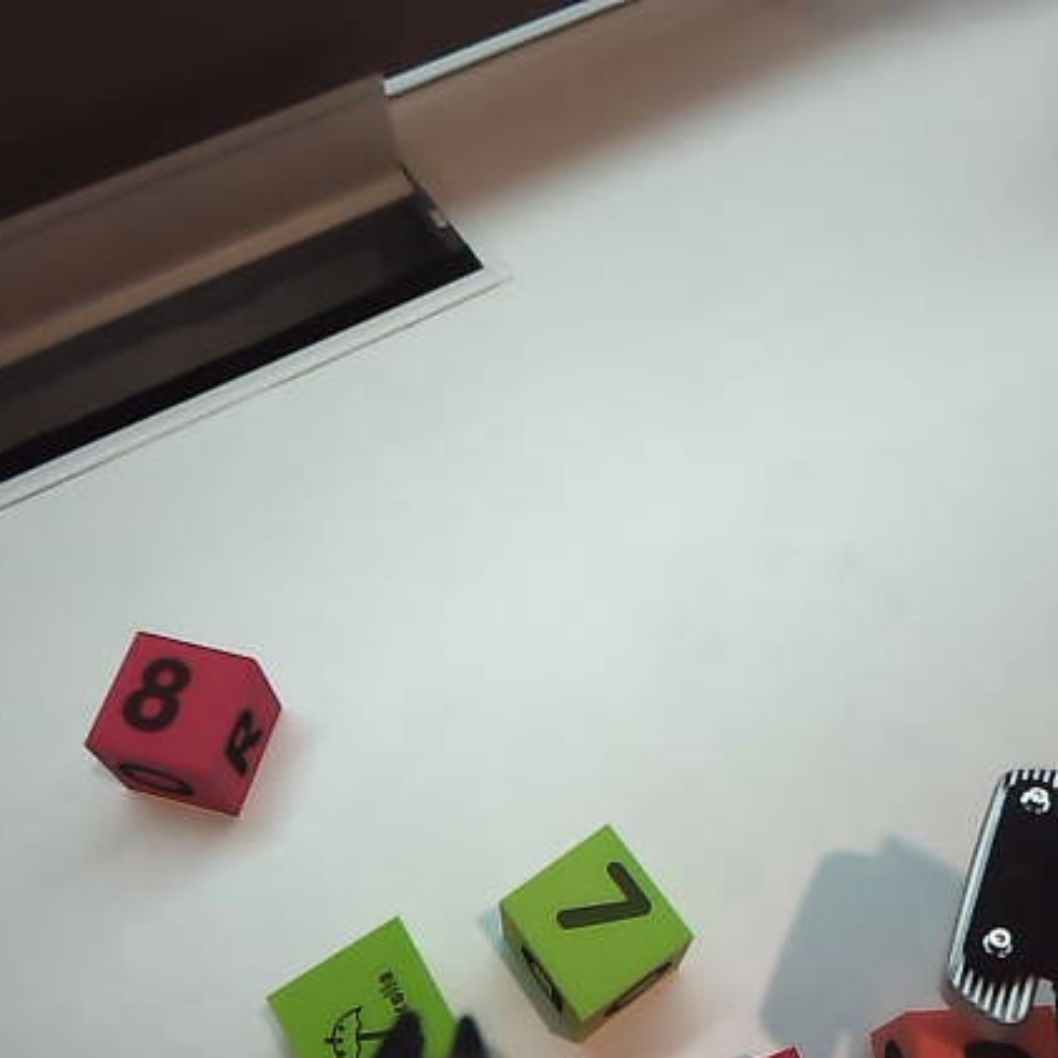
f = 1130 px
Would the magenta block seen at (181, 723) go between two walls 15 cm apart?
Yes.
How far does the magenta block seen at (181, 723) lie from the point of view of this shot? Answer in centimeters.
44.0
